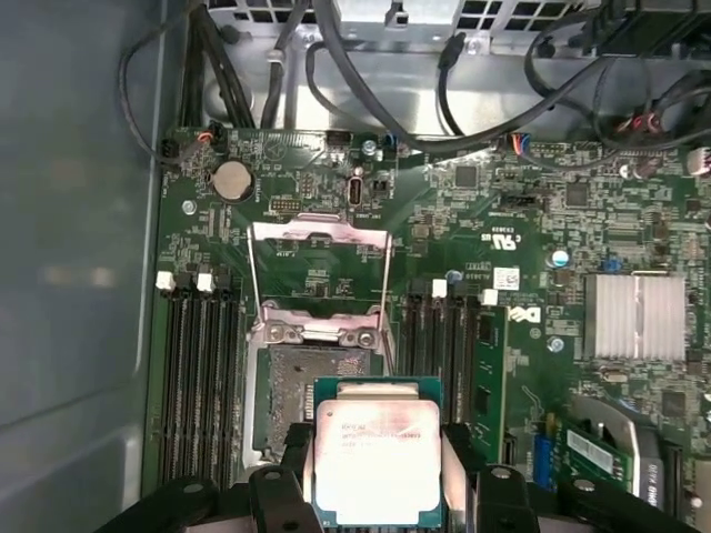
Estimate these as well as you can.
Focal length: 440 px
By my estimate, the finned heat sink at [636, 318] is 21 cm from the camera.
The distance from the camera to the spot at [537, 29] is 24 cm.
In this image, the depth of the spot at [202, 215] is roughly 23 cm.
The depth of the spot at [408, 78] is 25 cm.
The camera is separated from the spot at [153, 422] by 23 cm.
The cpu cover at [321, 230] has a depth from the camera of 23 cm.
The spot at [414, 63] appears at a camera distance of 25 cm.
The z-distance from the camera to the spot at [623, 242] is 23 cm.
